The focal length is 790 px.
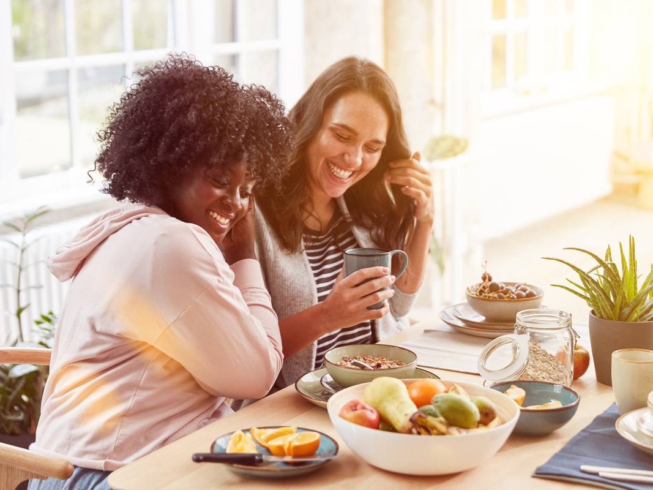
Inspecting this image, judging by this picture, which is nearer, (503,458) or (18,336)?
(503,458)

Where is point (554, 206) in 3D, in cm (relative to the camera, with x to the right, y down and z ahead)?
(178, -30, 619)

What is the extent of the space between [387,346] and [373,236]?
0.68 meters

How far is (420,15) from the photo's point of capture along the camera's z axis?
159 inches

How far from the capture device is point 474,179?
15.0ft

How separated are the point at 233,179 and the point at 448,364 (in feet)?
1.78

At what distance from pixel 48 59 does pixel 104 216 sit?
6.05 feet

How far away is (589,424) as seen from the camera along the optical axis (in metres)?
1.22

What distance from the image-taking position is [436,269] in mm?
4302

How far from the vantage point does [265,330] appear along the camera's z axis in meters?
1.41

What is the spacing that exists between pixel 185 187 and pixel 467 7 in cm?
319

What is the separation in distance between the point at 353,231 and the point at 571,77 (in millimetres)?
5458

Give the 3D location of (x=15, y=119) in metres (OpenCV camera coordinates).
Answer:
(-1.13, -0.45, 2.89)

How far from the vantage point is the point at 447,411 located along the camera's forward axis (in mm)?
1018

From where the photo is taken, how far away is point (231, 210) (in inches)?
56.5

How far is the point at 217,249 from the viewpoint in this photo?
4.37 feet

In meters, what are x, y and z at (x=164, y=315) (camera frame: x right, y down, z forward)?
(-0.25, 0.11, 1.23)

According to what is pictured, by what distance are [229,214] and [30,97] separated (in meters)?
1.87

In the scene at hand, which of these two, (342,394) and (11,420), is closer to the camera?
(342,394)

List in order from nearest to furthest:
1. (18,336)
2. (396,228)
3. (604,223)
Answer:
(396,228), (18,336), (604,223)

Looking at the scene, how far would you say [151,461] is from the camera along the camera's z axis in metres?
1.12

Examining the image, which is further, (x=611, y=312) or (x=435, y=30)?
(x=435, y=30)

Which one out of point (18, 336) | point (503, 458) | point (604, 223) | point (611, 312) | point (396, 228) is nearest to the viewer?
point (503, 458)
